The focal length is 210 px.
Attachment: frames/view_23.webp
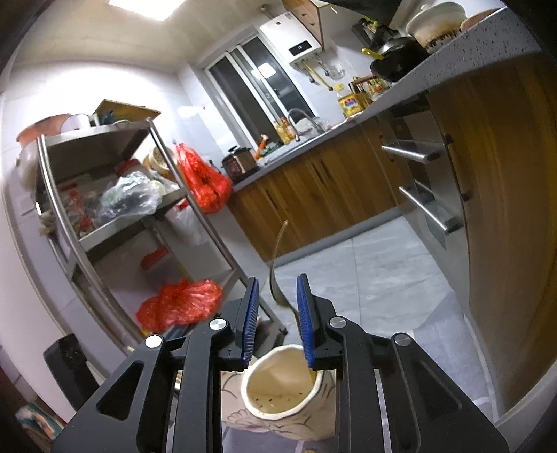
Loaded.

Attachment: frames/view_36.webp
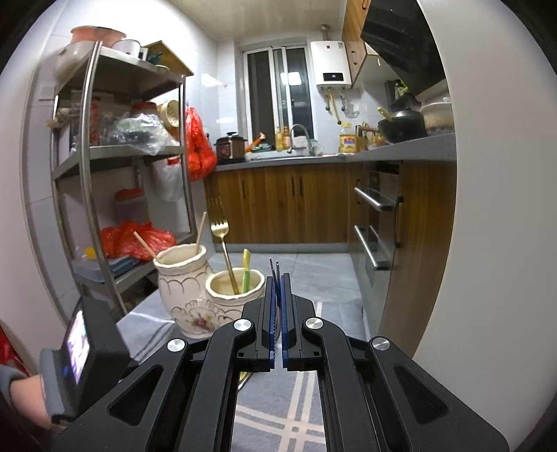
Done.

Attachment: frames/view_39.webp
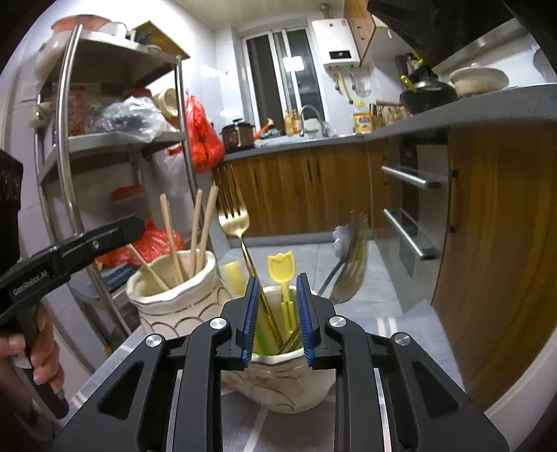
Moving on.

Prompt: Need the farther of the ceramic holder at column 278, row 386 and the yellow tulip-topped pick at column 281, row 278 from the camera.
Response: The yellow tulip-topped pick.

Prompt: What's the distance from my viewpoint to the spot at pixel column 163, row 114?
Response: ~102.7 cm.

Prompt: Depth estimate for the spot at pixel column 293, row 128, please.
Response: ~190.4 cm.

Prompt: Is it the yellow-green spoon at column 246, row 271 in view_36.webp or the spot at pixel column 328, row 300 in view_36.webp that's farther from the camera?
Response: The spot at pixel column 328, row 300 in view_36.webp.

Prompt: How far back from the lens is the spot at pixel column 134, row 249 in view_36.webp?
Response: ~65.1 cm.

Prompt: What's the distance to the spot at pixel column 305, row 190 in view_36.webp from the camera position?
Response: ~162.8 cm.

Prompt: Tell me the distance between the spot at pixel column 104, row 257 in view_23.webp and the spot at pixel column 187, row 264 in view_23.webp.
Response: ~49.7 cm.

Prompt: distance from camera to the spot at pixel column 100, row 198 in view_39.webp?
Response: ~66.9 cm.

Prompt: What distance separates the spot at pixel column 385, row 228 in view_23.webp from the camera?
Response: ~142.1 cm.

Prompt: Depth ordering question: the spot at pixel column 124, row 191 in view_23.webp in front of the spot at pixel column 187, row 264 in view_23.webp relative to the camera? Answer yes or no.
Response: Yes.

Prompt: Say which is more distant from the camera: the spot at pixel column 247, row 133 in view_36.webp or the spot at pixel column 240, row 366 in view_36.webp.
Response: The spot at pixel column 247, row 133 in view_36.webp.

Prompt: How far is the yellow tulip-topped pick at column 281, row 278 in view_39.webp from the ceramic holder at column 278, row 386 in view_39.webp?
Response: ~8.5 cm.

